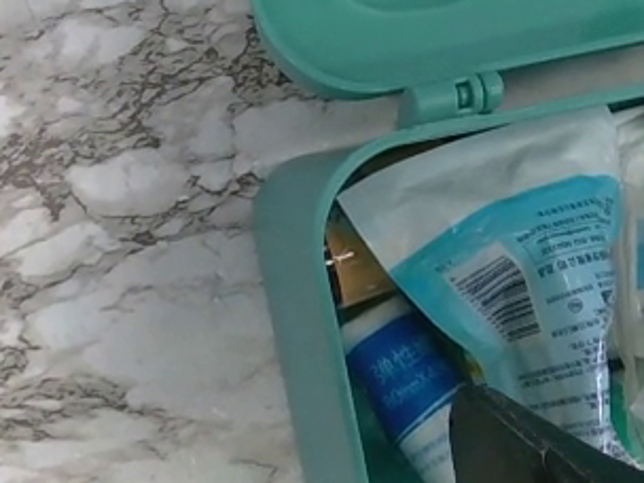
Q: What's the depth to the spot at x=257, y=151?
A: Looks like 11.6 inches.
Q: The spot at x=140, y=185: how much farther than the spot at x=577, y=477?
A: 7.4 inches behind.
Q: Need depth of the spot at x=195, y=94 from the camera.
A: Around 11.3 inches.
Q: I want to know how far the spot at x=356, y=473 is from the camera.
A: Close to 7.1 inches.
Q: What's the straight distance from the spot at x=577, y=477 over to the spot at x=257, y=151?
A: Around 8.3 inches, point to point.
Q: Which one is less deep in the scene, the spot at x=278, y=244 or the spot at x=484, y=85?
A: The spot at x=484, y=85 is closer.
